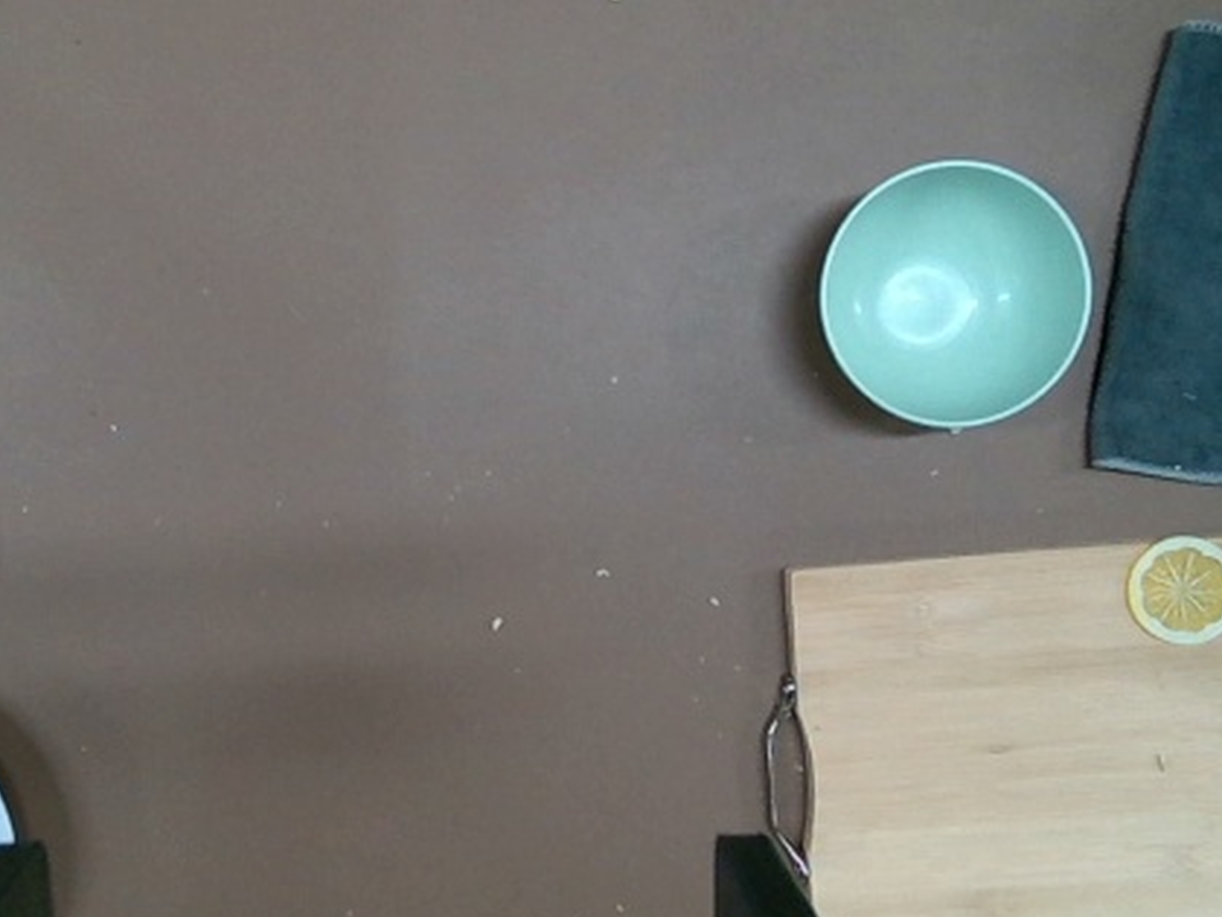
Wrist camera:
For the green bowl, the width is 13 centimetres.
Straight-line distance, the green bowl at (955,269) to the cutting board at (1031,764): 27 centimetres.
